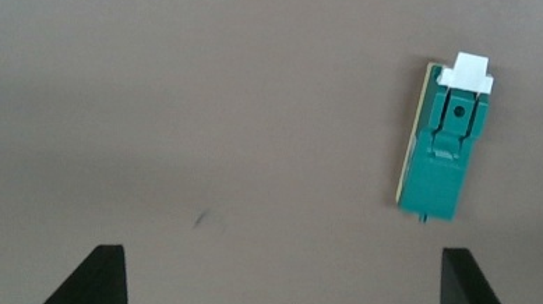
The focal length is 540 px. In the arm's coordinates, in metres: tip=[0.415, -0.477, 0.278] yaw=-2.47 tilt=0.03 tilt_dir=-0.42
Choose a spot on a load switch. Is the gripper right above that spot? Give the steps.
Load switch: at (447, 151)
Where the gripper would land: (310, 128)
Error right in the picture ≈ 0.106 m
Error up in the picture ≈ -0.014 m
Picture right, in the arm's axes = (cos(yaw), sin(yaw)) = (cos(-2.47), sin(-2.47)) = (-0.783, -0.622)
Picture up, in the arm's axes = (-sin(yaw), cos(yaw)) = (0.622, -0.783)
Move = error right × picture right + error up × picture up = 0.106 × (-0.783, -0.622) + (-0.014) × (0.622, -0.783) = (-0.092, -0.055) m
Target = tip + move = (0.415, -0.477) + (-0.092, -0.055) = (0.323, -0.532) m
Length of the move = √((-0.092)² + (-0.055)²) = 0.107 m
Lined up (within 0.02 m)? 0.107 ≥ 0.02, so no
